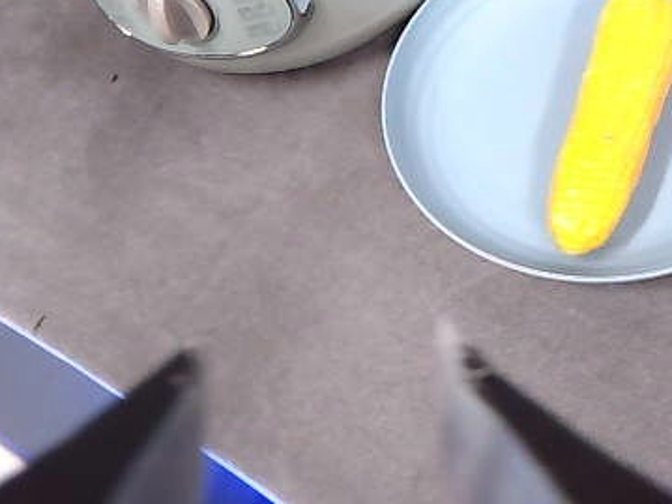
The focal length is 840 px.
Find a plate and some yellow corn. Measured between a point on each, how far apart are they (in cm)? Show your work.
Plate: at (485, 72), depth ≈ 43.7 cm
Yellow corn: at (639, 44), depth ≈ 37.7 cm
Offset in the image plane ≈ 5.7 cm
Depth offset = 43.7 - 37.7 = 6.0 cm
Distance = √(offset in the image plane² + depth offset²) = √(5.7² + 6.0²) = 8.3 cm
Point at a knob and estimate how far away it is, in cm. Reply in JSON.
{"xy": [173, 8], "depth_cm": 40.0}
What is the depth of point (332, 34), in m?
0.431
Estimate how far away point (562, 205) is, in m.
0.363
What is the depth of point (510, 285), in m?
0.386
